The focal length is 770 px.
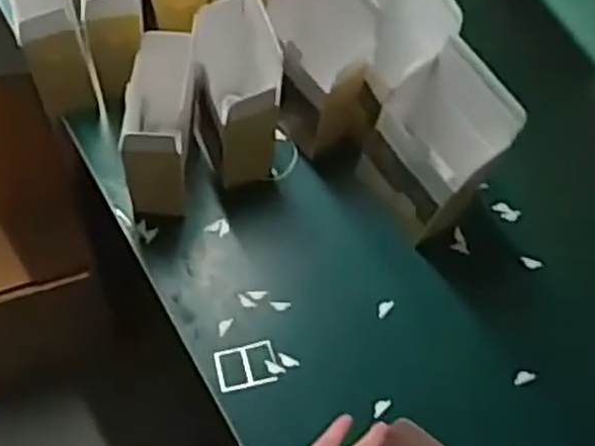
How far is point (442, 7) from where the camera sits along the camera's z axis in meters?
0.803

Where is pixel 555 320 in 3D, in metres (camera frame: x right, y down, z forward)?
(0.295, 0.114, 0.929)

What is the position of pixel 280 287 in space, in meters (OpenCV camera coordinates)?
(-0.021, 0.076, 0.904)

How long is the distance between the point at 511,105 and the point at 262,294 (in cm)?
33.8

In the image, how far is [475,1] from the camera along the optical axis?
109.3cm

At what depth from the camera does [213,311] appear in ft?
2.904

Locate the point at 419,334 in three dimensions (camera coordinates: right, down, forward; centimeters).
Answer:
(13.8, 12.9, 90.5)

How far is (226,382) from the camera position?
850 mm

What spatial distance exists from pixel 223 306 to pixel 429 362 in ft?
0.800

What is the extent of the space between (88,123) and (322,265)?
345mm

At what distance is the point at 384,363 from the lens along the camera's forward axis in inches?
35.00

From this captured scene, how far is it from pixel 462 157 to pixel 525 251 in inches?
7.10

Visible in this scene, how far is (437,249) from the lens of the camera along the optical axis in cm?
94.1

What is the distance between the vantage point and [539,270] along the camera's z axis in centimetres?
94.3

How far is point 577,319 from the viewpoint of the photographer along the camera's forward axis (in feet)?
3.042

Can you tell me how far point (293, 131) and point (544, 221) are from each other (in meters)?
0.318

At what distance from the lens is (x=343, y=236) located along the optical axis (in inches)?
36.62
